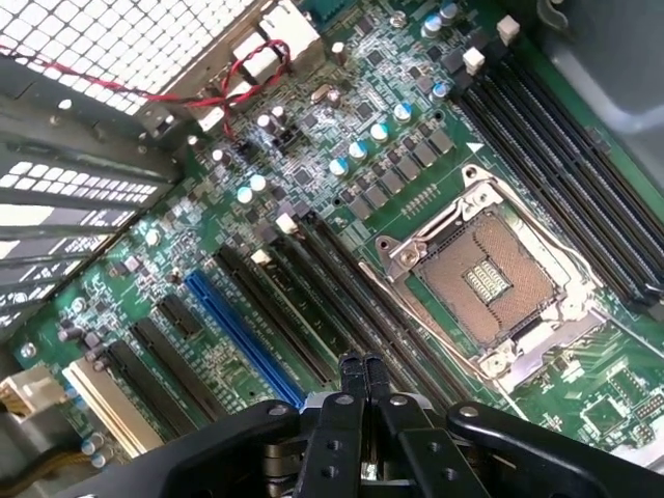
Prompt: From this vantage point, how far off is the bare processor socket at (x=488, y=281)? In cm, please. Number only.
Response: 20.6

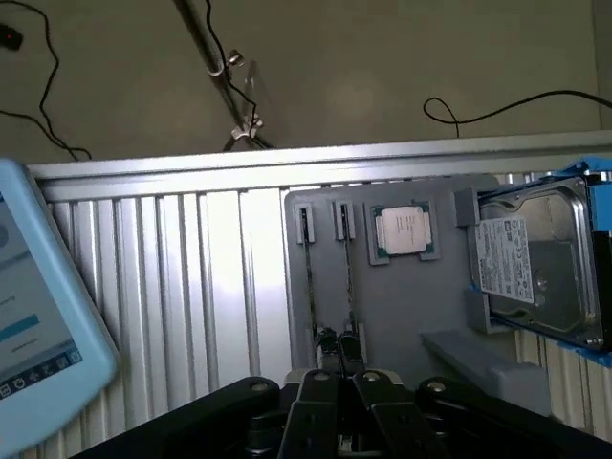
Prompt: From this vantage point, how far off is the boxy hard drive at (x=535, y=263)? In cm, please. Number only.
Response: 24.9

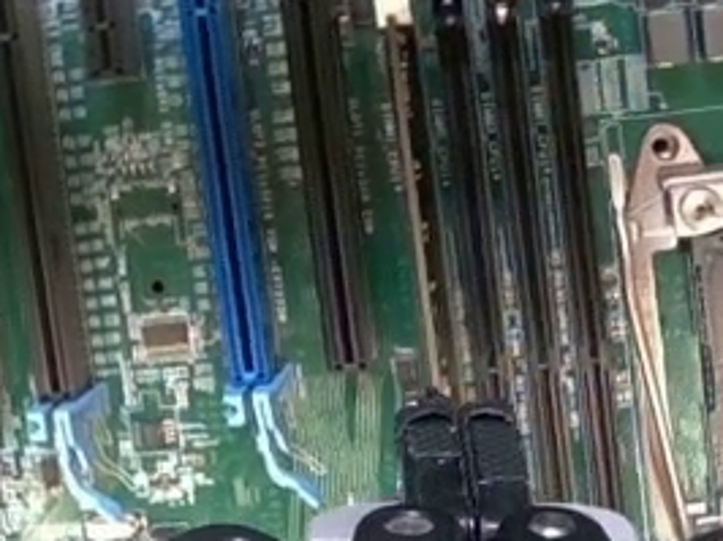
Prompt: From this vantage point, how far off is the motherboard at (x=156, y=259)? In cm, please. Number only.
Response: 22.8

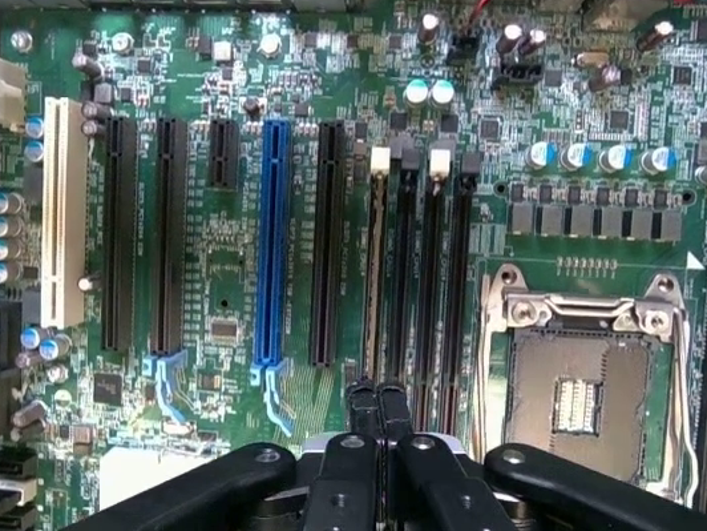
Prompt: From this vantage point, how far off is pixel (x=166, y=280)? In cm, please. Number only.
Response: 19.5

